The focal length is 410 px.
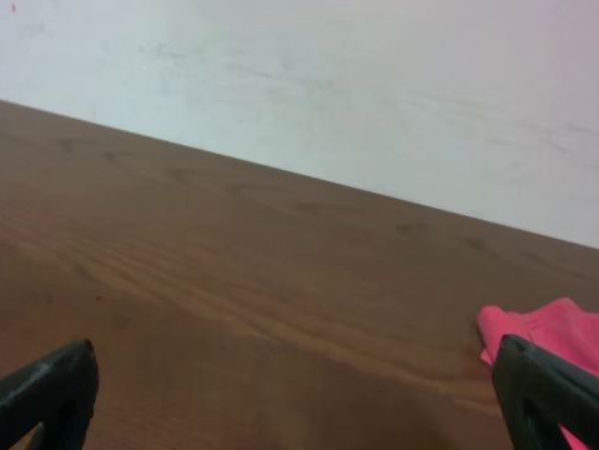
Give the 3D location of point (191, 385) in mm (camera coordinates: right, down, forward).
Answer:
(-76, 113, 283)

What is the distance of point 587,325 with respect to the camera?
0.386 m

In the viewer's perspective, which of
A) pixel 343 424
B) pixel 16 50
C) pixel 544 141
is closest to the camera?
pixel 343 424

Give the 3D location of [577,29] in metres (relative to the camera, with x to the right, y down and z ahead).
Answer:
(0.318, -0.224, 0.464)

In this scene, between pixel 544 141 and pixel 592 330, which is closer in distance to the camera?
pixel 592 330

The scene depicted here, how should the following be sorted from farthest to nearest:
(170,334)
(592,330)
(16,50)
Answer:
(16,50) > (592,330) > (170,334)

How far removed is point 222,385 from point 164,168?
38.7cm

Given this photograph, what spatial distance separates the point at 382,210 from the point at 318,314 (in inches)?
9.57

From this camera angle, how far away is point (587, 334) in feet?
1.233

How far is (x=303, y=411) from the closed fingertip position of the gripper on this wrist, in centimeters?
20.6

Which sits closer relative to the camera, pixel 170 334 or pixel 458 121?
pixel 170 334

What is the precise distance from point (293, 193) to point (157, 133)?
0.275 metres

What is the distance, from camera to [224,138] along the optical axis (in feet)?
2.116

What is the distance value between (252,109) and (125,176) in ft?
0.687

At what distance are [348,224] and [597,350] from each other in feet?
0.918

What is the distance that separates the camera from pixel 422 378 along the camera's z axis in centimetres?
32.0

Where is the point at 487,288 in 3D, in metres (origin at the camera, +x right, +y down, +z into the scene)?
(0.204, 0.068, 0.442)

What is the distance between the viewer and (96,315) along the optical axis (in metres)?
0.326

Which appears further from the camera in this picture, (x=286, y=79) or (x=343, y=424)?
(x=286, y=79)

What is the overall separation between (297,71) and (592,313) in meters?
0.460

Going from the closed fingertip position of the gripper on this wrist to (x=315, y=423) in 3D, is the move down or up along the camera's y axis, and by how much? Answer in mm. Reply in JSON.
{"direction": "down", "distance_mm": 99}

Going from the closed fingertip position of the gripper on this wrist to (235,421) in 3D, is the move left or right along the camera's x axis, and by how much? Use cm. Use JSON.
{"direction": "left", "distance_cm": 4.0}

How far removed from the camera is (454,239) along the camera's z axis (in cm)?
52.4

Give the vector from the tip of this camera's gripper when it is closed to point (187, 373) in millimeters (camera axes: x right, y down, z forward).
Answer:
(-79, 73, 197)

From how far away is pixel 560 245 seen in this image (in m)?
0.553

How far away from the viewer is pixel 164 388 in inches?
10.93

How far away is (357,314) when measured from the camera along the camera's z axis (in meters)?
0.374
